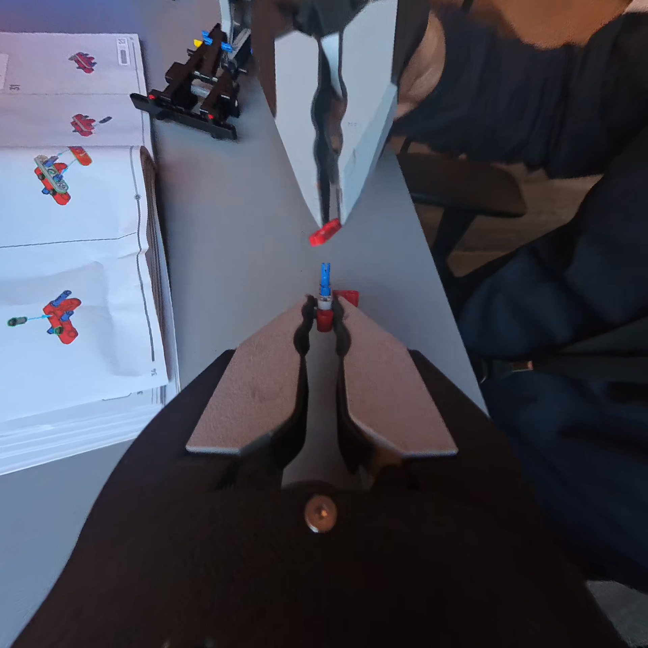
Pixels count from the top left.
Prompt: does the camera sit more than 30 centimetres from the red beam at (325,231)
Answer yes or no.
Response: no

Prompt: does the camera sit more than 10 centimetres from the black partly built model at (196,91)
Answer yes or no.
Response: yes

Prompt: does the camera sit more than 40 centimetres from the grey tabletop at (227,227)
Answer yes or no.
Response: no

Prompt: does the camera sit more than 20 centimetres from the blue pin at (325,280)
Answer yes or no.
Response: no

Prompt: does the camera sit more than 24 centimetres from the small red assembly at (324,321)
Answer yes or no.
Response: no

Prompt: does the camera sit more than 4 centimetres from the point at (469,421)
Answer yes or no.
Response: yes

